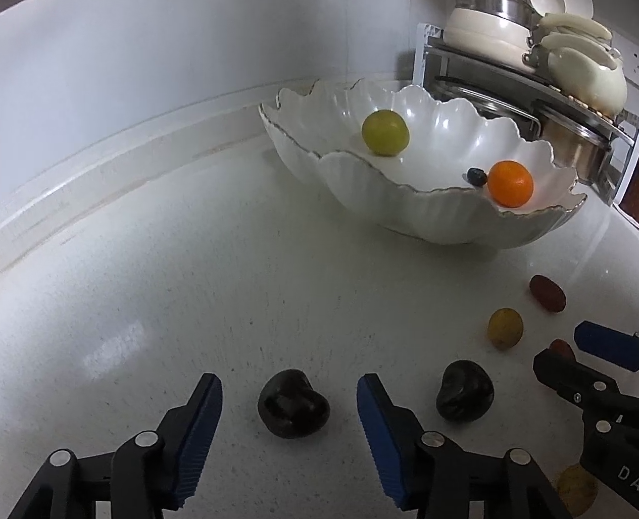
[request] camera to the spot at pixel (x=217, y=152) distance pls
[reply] 33.0 cm
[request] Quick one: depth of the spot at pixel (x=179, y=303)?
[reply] 16.9 cm
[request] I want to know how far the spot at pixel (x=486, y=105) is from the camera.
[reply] 40.4 cm
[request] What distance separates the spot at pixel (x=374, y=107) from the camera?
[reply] 33.0 cm
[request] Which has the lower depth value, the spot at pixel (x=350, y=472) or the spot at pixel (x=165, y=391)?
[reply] the spot at pixel (x=350, y=472)
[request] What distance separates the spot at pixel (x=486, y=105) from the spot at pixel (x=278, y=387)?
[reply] 50.9 cm
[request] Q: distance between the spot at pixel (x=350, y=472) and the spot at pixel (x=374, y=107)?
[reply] 35.1 cm
